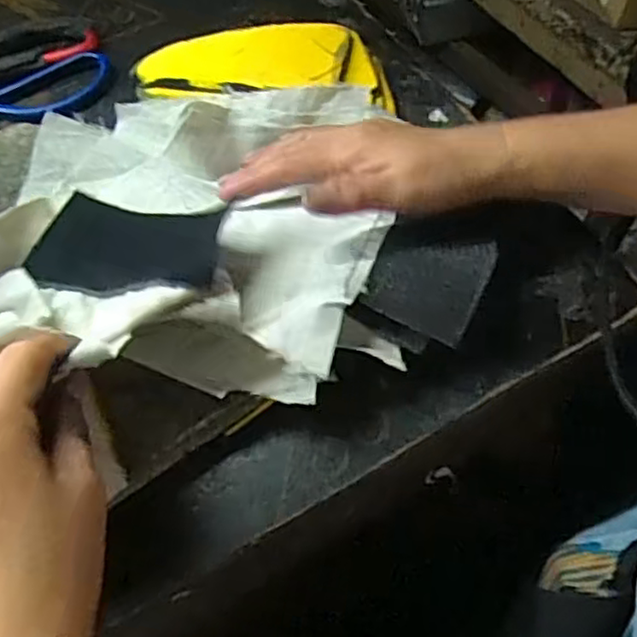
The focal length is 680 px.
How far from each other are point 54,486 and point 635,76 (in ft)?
2.214

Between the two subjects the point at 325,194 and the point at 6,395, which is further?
the point at 325,194

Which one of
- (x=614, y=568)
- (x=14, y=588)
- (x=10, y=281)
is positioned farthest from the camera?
(x=614, y=568)

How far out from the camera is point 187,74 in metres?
0.460

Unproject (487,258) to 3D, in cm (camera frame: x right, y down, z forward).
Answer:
(8.8, -3.4, 35.6)

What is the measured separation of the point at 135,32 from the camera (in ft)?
1.708

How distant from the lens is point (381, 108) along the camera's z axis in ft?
1.459

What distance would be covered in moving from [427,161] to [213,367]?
5.89 inches

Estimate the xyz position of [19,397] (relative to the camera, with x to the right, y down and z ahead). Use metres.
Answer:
(-0.098, 0.023, 0.231)

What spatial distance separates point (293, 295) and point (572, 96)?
104.3 cm

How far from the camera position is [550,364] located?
0.364 m

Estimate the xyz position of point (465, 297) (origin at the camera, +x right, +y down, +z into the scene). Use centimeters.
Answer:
(7.4, -1.4, 34.5)

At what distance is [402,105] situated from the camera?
459mm

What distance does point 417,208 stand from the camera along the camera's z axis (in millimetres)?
352

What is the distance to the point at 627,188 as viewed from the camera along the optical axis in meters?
0.357

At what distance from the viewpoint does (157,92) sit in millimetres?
465

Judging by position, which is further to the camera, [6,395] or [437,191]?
[437,191]

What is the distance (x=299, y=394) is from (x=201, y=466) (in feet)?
0.191

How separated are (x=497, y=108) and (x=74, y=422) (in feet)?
3.910

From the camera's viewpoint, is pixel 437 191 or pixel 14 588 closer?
pixel 14 588

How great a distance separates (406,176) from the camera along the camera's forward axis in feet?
1.123

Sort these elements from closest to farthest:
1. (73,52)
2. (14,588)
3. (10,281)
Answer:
1. (14,588)
2. (10,281)
3. (73,52)

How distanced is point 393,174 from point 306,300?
0.079 metres
